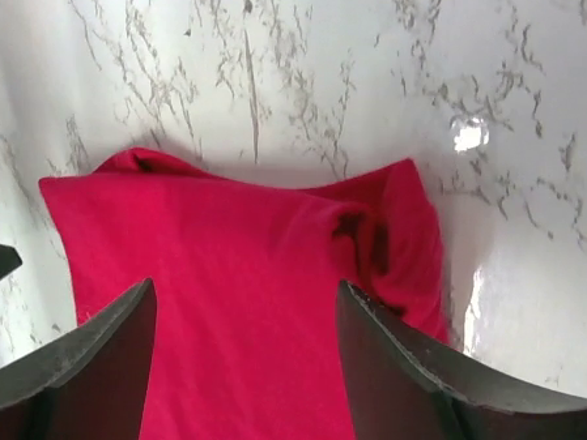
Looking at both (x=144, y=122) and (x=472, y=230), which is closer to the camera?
(x=472, y=230)

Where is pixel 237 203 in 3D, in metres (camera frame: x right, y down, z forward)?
(-0.022, -0.007, 0.200)

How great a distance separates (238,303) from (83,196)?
12.1 cm

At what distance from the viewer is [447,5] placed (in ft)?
0.515

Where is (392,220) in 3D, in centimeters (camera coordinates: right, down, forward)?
(3.1, 0.0, 16.3)

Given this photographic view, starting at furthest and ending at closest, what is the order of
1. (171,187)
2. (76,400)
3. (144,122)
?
(144,122)
(171,187)
(76,400)

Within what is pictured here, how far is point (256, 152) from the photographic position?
219 millimetres

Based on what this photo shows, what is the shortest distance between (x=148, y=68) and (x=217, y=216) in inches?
3.73

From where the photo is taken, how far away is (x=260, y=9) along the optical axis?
0.198 metres

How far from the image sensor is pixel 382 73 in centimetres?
17.6

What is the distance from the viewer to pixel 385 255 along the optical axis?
0.162 metres

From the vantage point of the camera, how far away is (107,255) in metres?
0.279

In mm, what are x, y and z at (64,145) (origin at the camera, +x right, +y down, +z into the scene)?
(-148, -48, 319)

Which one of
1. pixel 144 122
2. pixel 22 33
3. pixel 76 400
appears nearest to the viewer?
pixel 76 400

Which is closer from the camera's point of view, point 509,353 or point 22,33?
point 509,353

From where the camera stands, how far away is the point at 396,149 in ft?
0.589

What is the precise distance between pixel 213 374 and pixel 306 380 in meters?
0.061

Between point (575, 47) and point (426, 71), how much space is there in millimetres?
41

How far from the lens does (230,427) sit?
24.0cm

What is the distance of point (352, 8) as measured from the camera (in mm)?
176

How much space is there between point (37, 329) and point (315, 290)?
0.361 metres

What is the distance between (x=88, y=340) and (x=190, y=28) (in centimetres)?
16.7
